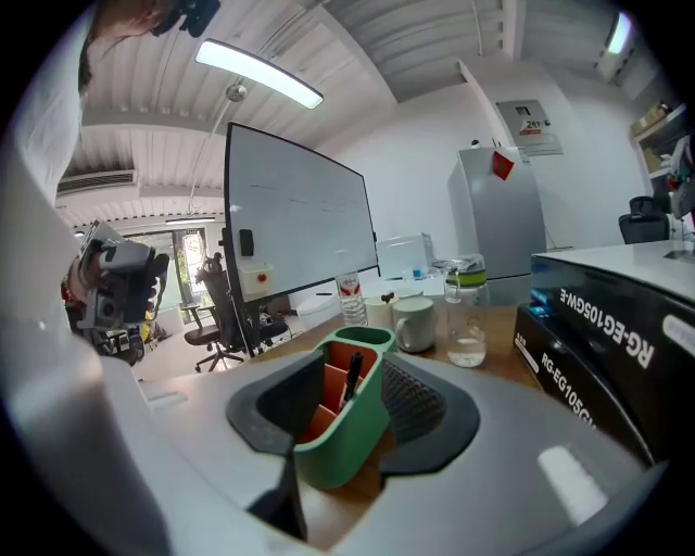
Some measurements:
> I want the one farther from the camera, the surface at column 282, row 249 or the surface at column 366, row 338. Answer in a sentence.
It would be the surface at column 282, row 249.
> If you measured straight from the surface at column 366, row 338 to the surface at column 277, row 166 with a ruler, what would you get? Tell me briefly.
Estimated: 97.1cm.
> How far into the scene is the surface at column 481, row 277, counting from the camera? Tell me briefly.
Depth: 19.8cm.
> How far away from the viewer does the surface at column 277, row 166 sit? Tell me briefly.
Close to 76.7cm.
